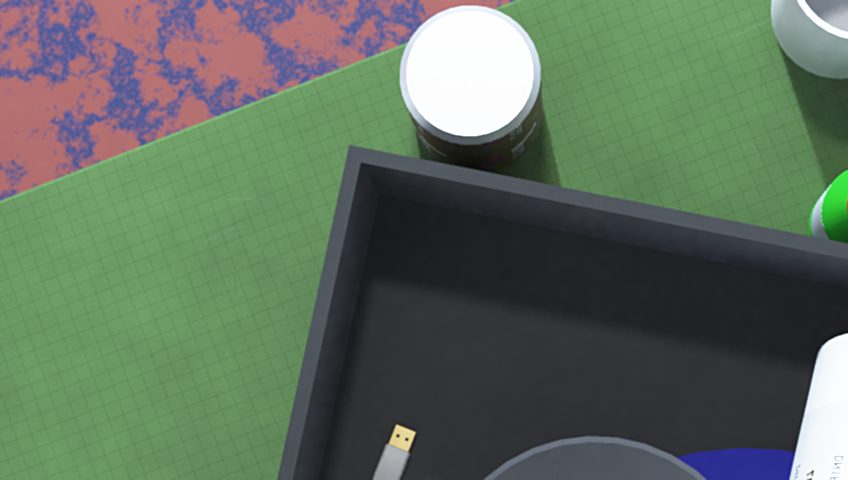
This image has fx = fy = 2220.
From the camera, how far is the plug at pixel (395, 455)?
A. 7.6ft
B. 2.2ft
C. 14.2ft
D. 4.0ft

D

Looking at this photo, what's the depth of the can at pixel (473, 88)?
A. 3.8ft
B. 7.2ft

A

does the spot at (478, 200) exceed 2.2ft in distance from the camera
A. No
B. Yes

B

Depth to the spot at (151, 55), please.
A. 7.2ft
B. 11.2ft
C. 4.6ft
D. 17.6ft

A

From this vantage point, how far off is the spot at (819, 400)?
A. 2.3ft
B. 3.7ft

B

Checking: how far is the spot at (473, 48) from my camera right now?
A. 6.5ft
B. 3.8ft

B

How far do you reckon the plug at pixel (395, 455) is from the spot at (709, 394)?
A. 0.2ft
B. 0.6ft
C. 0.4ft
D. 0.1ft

B

